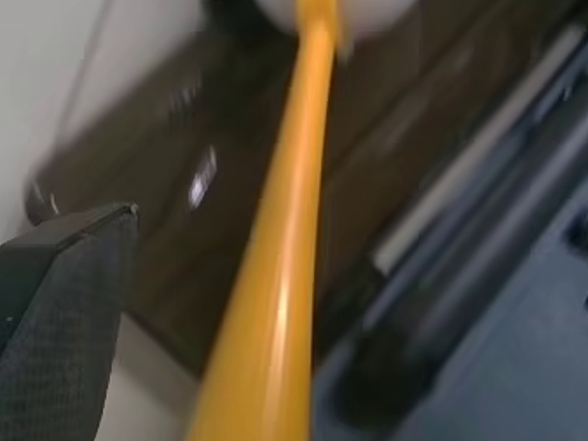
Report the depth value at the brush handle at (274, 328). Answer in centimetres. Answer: Its depth is about 14.0 centimetres.
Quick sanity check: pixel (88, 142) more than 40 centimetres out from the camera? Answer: no
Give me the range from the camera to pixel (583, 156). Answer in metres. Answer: 0.169 metres or so.
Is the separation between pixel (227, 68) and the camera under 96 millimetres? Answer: no
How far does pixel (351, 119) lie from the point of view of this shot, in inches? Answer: It's roughly 7.3 inches from the lens.
